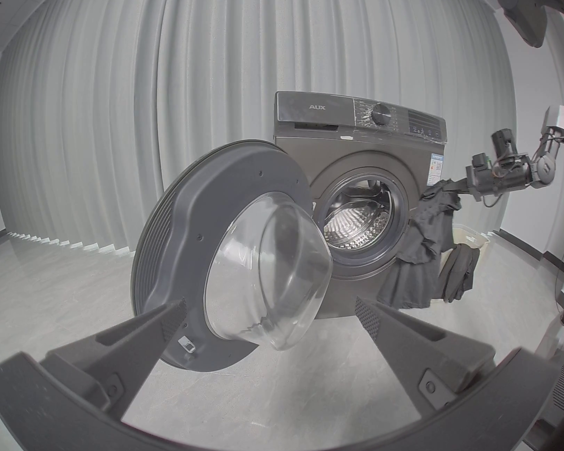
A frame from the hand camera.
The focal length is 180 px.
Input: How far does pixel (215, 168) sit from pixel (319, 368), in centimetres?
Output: 72.4 cm.
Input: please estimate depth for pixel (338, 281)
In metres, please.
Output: 0.662 m.
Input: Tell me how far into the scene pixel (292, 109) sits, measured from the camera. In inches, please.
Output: 16.5 in.
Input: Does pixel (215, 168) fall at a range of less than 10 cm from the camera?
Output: No.
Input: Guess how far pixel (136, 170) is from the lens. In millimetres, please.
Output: 865 mm.
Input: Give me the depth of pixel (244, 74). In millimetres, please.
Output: 775 mm.
